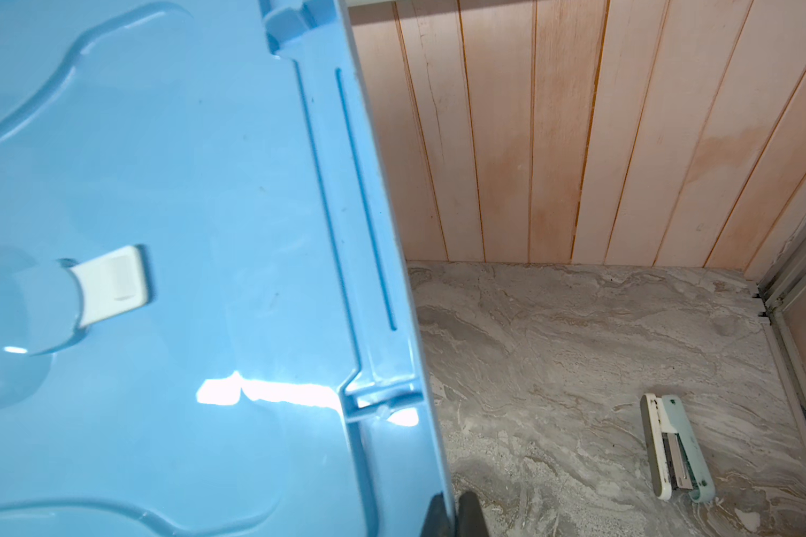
(1) For the blue lid to end up at the pale stapler, does it shift right or left?
Solution: right
(2) When the pale stapler is moved over to the blue lid, does it end up farther from the camera or closer to it?
Solution: closer
(3) With the gripper camera view in mind, would the pale stapler be wider than 0.9 inches?
Solution: Yes
